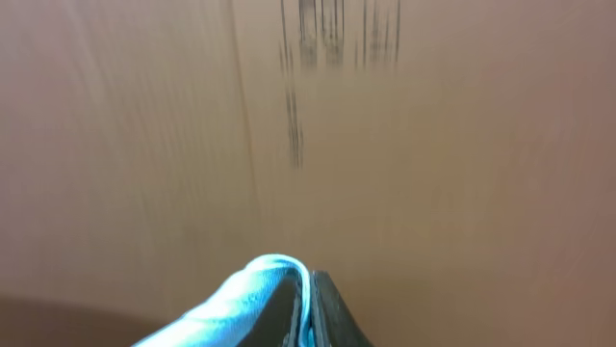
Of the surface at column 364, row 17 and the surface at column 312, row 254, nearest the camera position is the surface at column 364, row 17.
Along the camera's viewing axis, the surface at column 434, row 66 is 271 mm out.
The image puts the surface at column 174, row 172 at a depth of 331 mm.
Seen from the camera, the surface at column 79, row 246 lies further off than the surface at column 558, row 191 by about 69 mm.
